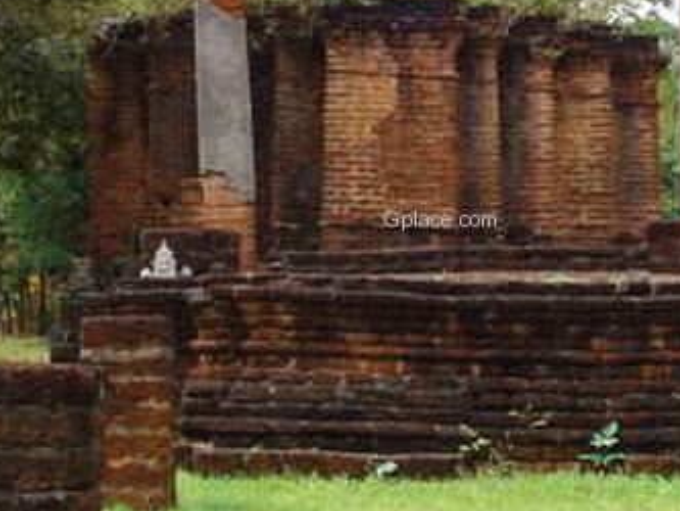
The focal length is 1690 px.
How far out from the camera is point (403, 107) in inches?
651

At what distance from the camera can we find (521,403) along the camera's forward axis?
1047 cm

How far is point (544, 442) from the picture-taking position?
404 inches

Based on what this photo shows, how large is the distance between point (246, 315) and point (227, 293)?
0.62ft

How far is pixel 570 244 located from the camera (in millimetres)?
17325

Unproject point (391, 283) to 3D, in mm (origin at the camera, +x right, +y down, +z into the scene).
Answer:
(328, 176, 10833)

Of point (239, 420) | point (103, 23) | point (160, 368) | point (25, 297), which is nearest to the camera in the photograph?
point (160, 368)

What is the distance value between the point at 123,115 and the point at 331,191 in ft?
10.1

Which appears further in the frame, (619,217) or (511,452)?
(619,217)

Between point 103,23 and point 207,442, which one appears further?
point 103,23

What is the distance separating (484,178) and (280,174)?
6.75 feet

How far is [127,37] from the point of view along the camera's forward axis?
18040 mm

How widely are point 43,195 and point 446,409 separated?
1290cm

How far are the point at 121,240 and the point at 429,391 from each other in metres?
8.39

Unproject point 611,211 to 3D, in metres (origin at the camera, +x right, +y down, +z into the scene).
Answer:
(2.88, -0.46, 17.81)

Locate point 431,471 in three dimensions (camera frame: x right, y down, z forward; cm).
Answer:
(54, 126, 989)

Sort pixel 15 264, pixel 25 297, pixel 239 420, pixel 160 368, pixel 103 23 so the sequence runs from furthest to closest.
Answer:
1. pixel 25 297
2. pixel 15 264
3. pixel 103 23
4. pixel 239 420
5. pixel 160 368

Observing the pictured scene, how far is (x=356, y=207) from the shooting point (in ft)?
53.6

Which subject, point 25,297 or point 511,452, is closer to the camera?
point 511,452

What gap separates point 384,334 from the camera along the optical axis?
1072 centimetres

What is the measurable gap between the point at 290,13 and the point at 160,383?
8839 mm

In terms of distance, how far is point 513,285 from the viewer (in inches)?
426

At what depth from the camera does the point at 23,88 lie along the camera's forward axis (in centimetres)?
1772
